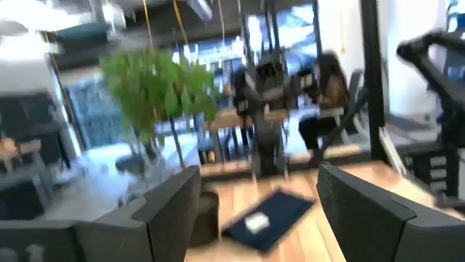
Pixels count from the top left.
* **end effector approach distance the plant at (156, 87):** 31.2 cm
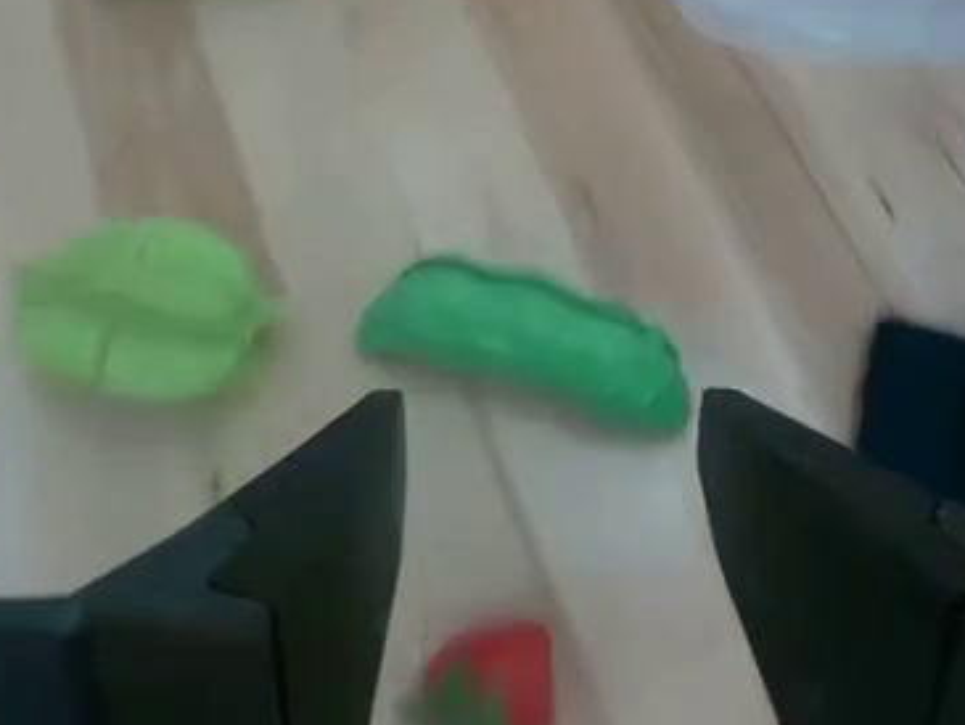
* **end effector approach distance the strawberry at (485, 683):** 5.3 cm
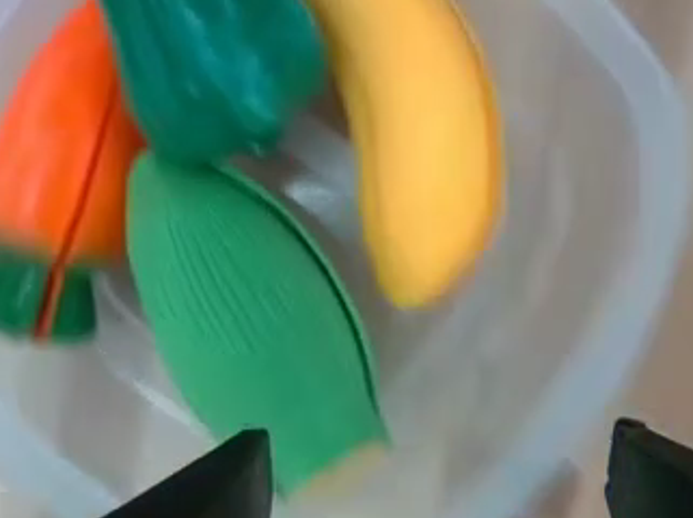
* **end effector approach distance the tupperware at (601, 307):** 9.3 cm
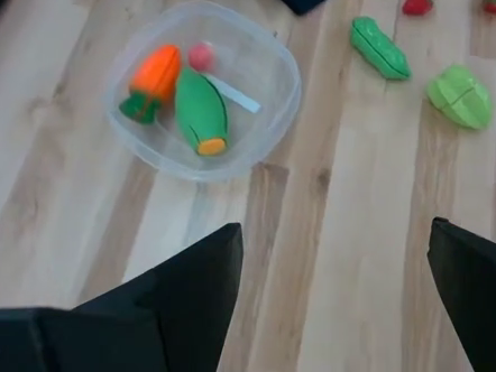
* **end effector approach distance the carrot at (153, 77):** 27.0 cm
